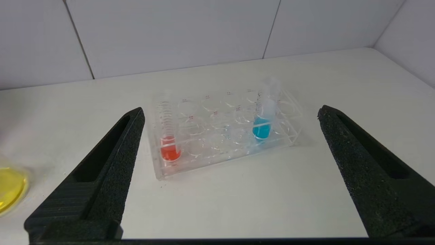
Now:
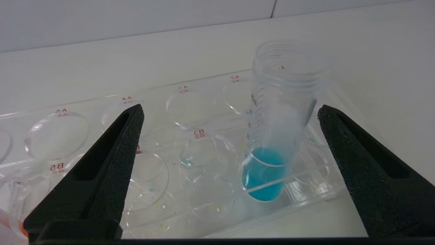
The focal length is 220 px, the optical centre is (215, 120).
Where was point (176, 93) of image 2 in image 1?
[215, 100]
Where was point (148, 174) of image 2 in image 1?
[207, 136]
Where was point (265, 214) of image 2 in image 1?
[263, 153]
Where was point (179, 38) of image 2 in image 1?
[212, 70]
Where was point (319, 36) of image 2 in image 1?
[293, 70]
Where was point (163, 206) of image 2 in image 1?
[217, 148]
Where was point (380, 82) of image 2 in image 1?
[326, 97]
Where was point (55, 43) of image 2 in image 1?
[145, 72]
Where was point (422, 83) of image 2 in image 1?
[349, 98]
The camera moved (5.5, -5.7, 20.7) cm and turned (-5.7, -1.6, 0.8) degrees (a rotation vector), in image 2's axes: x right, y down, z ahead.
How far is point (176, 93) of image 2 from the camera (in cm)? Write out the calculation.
In image 1: (215, 100)
Lens distortion: small
With the camera's turn undone = (215, 100) rotated by (5.7, 1.6, -0.8) degrees = (221, 78)
Parallax in x = 221 - 176 = 45 px
Pixels from centre = 221 - 215 = 6 px
Depth = (focal length * move right - pixels from centre * move ahead) / parallax = (220 * 5.5 - 6 * 20.7) / 45 = (1210 - 124.2) / 45 = 1085.8 / 45 = 24.1 cm
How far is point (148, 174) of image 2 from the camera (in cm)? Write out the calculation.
In image 1: (207, 136)
Lens distortion: small
With the camera's turn undone = (207, 136) rotated by (5.7, 1.6, -0.8) degrees = (213, 114)
Parallax in x = 213 - 148 = 65 px
Pixels from centre = 213 - 215 = -2 px
Depth = (focal length * move right - pixels from centre * move ahead) / parallax = (220 * 5.5 - (-2) * 20.7) / 65 = (1210 - (-41.4)) / 65 = 1251.4 / 65 = 19.3 cm
